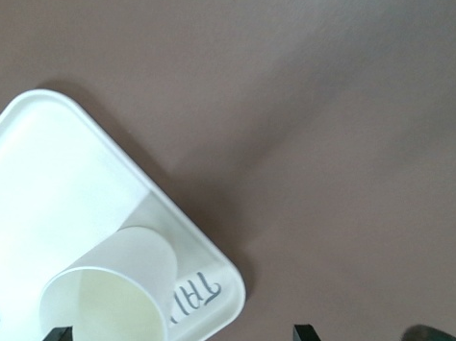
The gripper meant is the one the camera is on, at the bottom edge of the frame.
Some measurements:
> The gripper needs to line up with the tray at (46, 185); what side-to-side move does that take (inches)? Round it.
Relative to the jaws, the side-to-side position of the tray at (46, 185) is 4 in to the left.
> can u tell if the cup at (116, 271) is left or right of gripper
Aligning the TCP with the cup at (116, 271) requires a shift to the left.
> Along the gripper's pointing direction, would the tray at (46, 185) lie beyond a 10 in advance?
No
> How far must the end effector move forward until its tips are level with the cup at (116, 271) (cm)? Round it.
The fingertips would come level with the cup at (116, 271) after a forward move of 4 cm.
